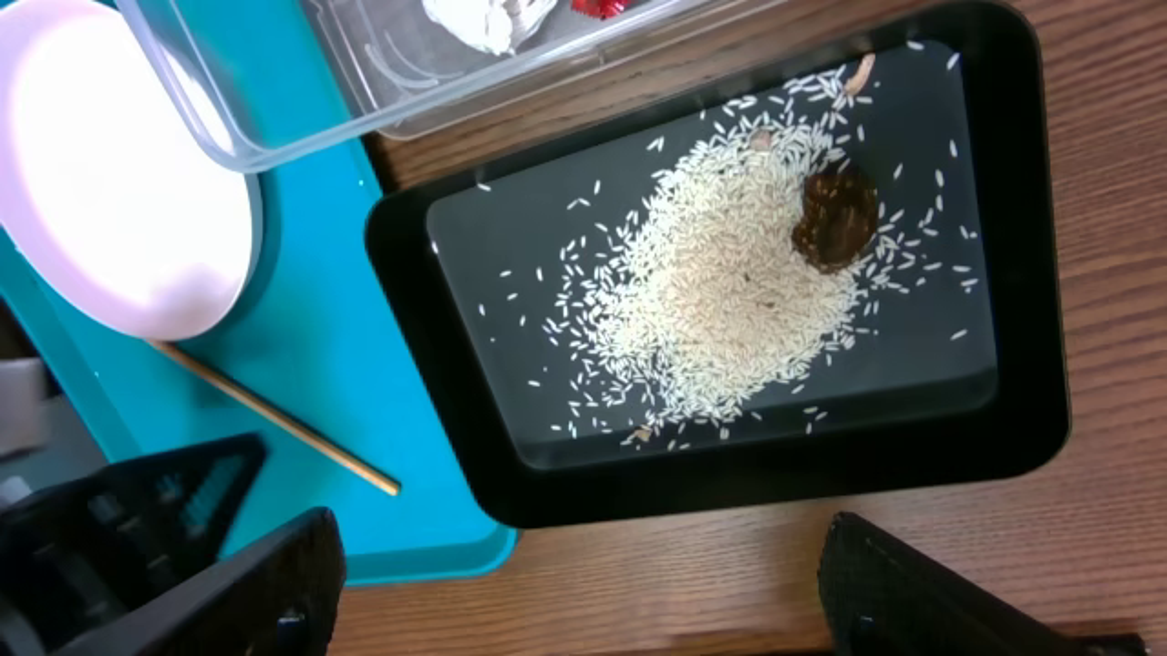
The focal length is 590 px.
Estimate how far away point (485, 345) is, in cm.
32.8
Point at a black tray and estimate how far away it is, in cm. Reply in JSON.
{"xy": [950, 409], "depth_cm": 27.8}
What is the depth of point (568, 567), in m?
0.37
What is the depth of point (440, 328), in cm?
31.4
